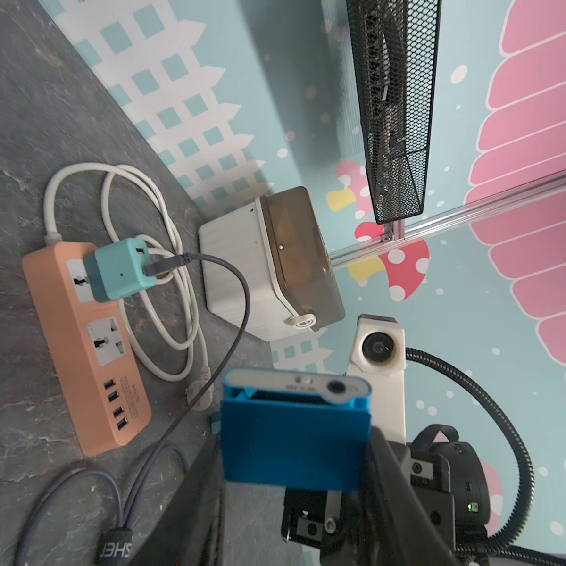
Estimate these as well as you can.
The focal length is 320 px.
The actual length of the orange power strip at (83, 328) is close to 0.154 m.
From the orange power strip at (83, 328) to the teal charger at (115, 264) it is 0.052 m.
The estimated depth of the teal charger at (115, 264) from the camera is 0.257 m.
